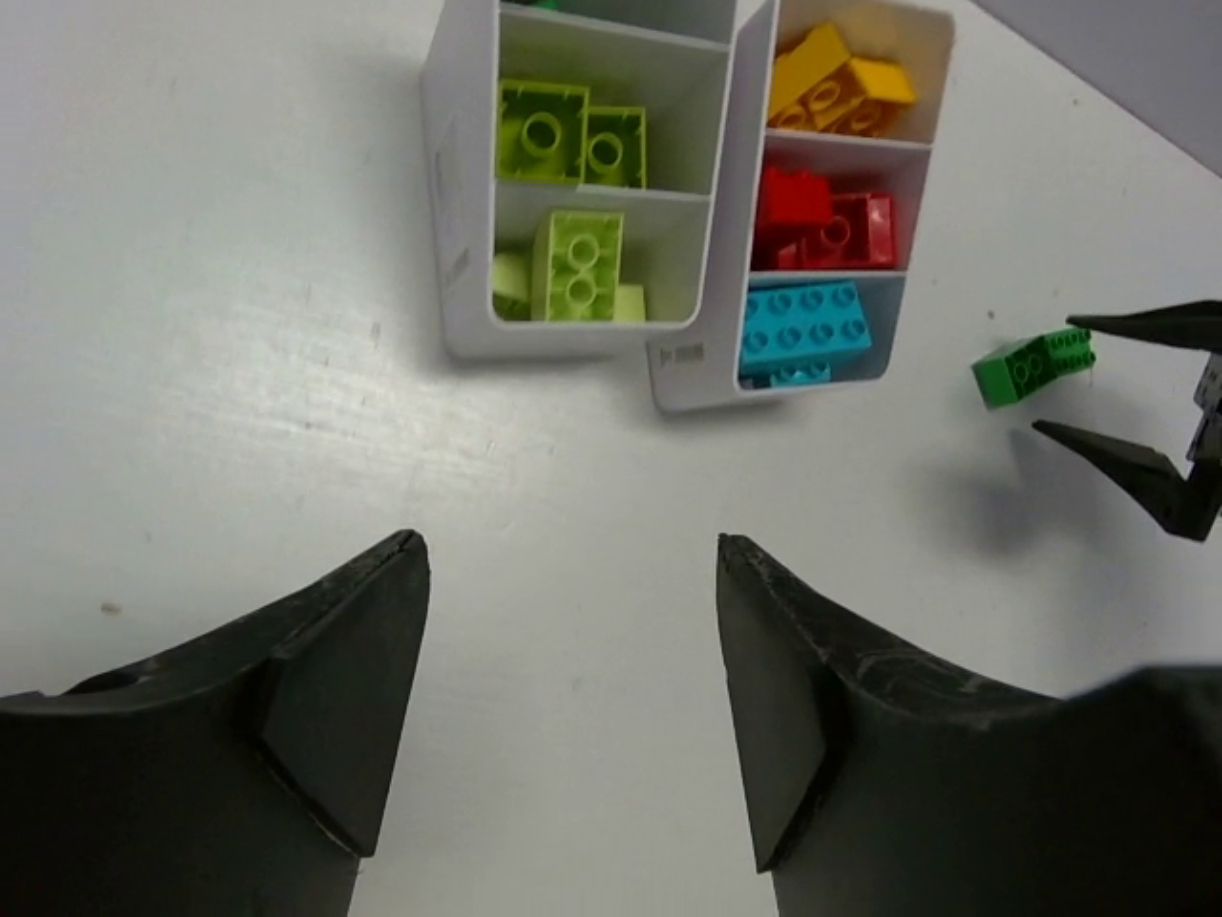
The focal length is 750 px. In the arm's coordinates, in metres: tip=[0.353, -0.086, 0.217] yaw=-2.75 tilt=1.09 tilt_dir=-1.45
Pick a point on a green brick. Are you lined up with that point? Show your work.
Green brick: pixel (541, 132)
Spot straight below the gripper: (381, 559)
Offset right in the image ≈ 0.030 m
Offset up in the image ≈ 0.150 m
Image right, in the arm's axes = (cos(yaw), sin(yaw)) = (cos(-2.75), sin(-2.75)) = (-0.924, -0.382)
Image up, in the arm's axes = (-sin(yaw), cos(yaw)) = (0.382, -0.924)
Move = offset right * image right + offset up * image up = 0.030 * (-0.924, -0.382) + 0.150 * (0.382, -0.924) = (0.030, -0.150) m
Target = tip + move = (0.353, -0.086) + (0.030, -0.150) = (0.383, -0.236) m
Length of the move = sqrt(0.030^2 + (-0.150)^2) = 0.153 m
Lined up (within 0.02 m)? 0.153 >= 0.02, so no
